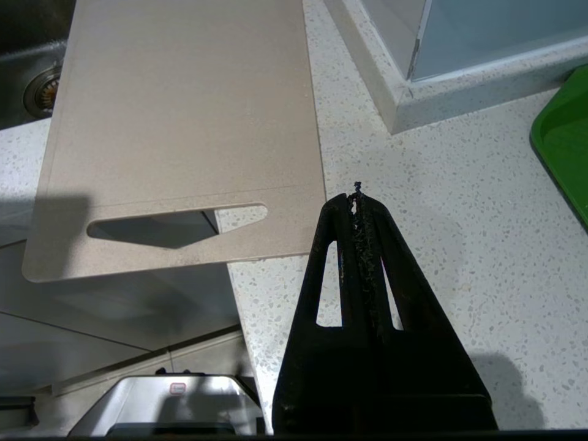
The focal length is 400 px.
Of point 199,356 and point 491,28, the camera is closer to point 491,28.
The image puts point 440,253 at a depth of 322 millimetres.
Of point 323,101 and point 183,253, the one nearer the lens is point 183,253.
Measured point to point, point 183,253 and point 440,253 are 208 millimetres apart.
